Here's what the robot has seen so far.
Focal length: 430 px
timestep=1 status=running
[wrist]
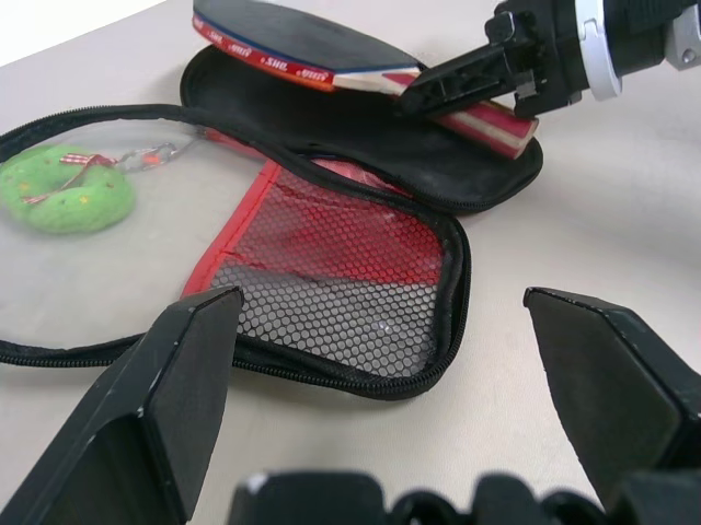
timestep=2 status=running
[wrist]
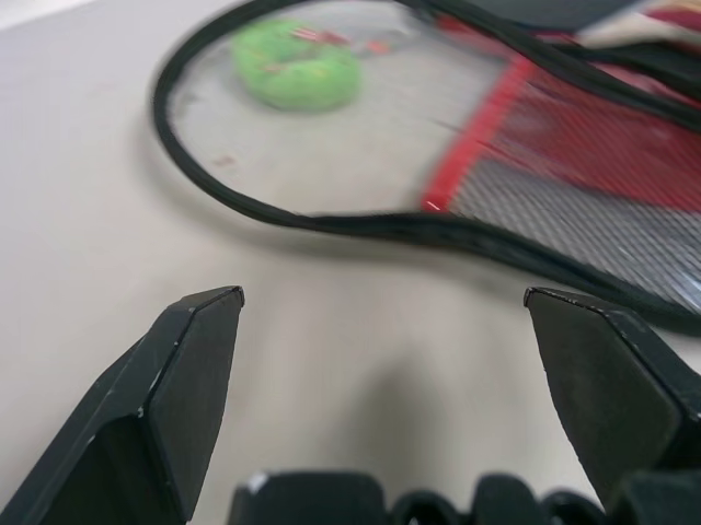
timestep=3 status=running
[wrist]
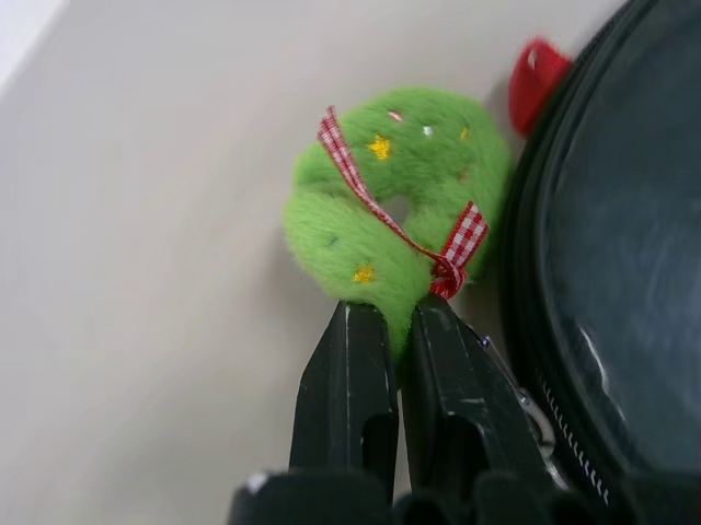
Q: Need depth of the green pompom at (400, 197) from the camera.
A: About 0.106 m
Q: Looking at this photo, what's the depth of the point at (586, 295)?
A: About 0.095 m
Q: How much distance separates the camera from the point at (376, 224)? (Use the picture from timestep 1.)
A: About 0.229 m
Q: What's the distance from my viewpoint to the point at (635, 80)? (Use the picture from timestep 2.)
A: About 0.194 m
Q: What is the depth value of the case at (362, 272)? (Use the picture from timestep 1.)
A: About 0.212 m
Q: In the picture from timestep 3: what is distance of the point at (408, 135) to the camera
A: About 0.101 m
